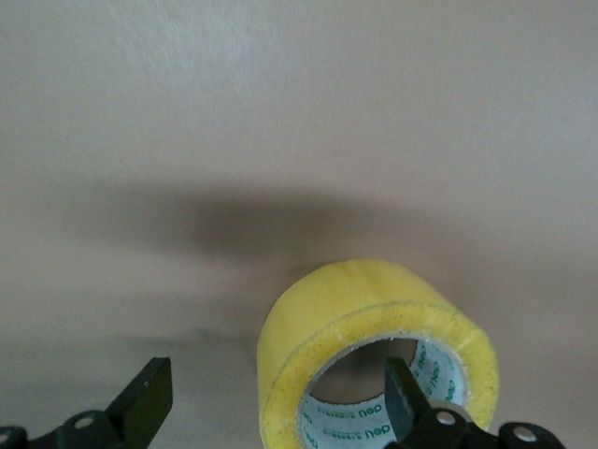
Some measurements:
[INFO] lateral correction for the tape seen at (360, 327): right
[INFO] Vertical direction from the gripper axis to the tape seen at (360, 327) in wrist view: up
[INFO] the tape seen at (360, 327) camera distance: 14 cm
